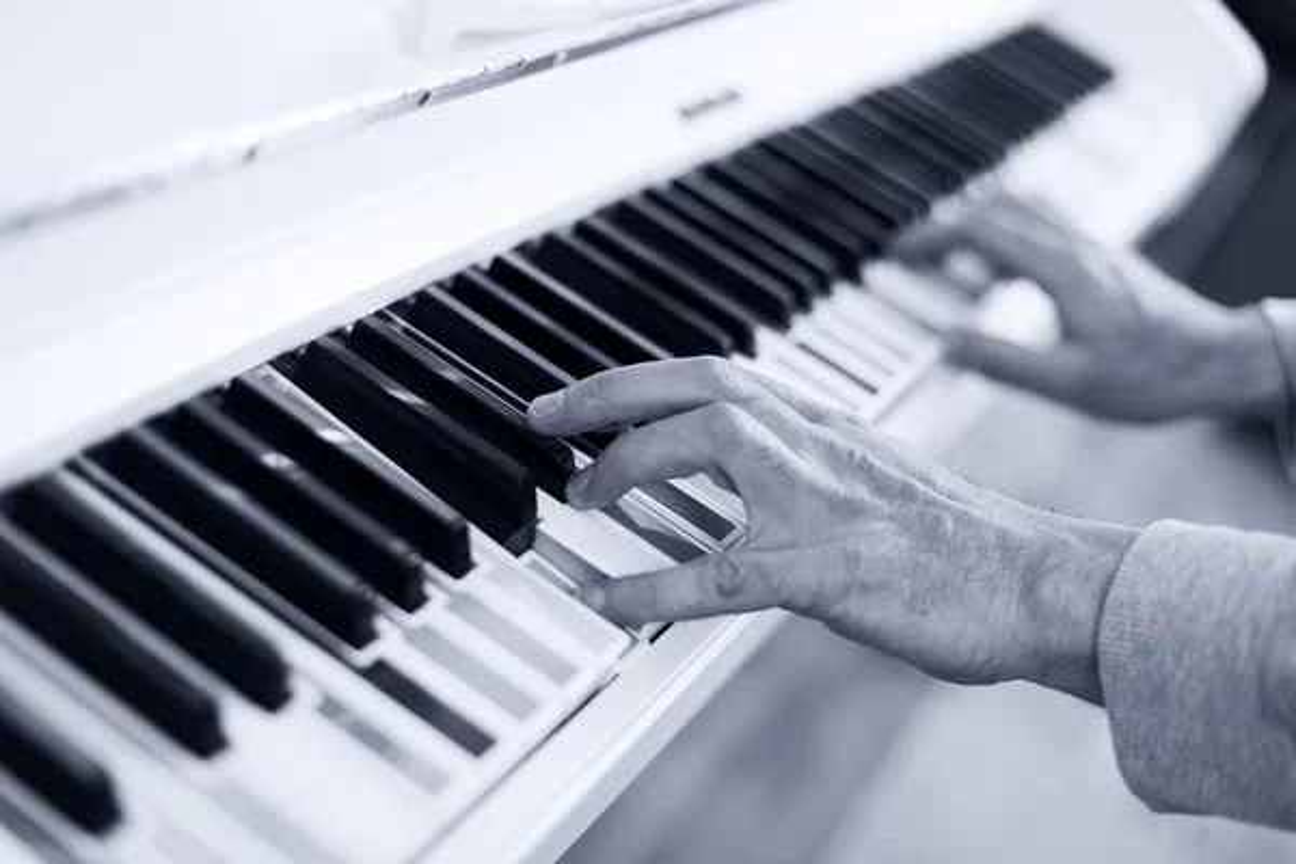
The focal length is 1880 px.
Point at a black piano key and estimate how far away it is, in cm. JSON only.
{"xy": [243, 532], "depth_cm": 48.9}
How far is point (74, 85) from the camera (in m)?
0.49
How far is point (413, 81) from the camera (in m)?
0.57
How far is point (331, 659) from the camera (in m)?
0.48
